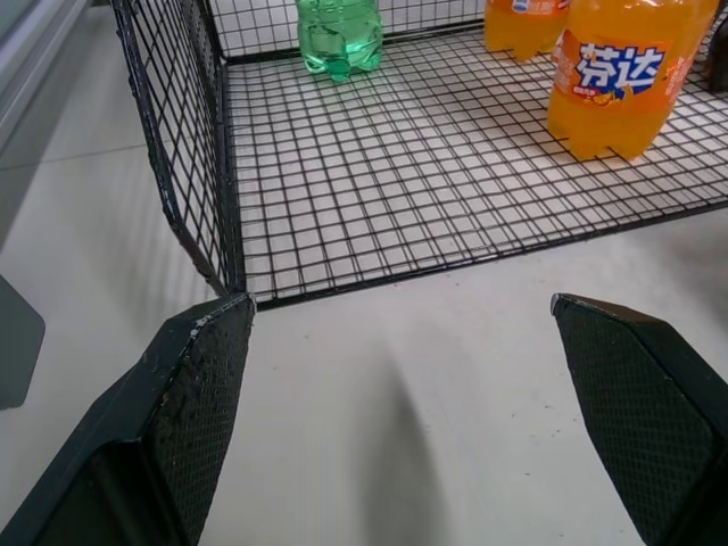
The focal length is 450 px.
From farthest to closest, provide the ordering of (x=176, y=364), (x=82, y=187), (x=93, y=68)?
(x=93, y=68) → (x=82, y=187) → (x=176, y=364)

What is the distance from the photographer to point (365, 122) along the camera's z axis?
29.1 centimetres

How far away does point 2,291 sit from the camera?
0.524 feet

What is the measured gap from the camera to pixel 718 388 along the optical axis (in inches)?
2.42

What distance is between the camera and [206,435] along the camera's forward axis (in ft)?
0.24

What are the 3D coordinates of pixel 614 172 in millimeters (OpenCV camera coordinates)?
(138, -56, 244)

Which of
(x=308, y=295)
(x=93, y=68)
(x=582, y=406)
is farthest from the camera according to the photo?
(x=93, y=68)

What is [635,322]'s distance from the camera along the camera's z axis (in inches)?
2.98

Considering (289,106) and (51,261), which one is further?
(289,106)

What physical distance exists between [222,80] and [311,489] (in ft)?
1.01

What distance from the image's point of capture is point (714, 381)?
0.206 feet

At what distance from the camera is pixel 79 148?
11.48 inches

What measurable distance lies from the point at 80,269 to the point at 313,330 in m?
0.12

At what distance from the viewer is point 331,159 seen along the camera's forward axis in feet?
0.87

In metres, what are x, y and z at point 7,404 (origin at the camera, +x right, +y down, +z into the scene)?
(-0.131, 0.048, 0.163)

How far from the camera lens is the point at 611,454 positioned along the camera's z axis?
8.0 cm

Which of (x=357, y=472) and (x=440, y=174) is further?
(x=440, y=174)

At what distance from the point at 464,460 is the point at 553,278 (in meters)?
0.09

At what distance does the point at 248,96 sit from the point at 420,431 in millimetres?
272

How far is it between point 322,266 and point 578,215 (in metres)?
0.13

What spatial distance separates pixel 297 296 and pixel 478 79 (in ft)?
0.75

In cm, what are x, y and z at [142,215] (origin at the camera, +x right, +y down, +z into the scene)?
(-11.8, -3.2, 23.9)

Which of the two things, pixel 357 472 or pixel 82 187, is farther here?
pixel 82 187
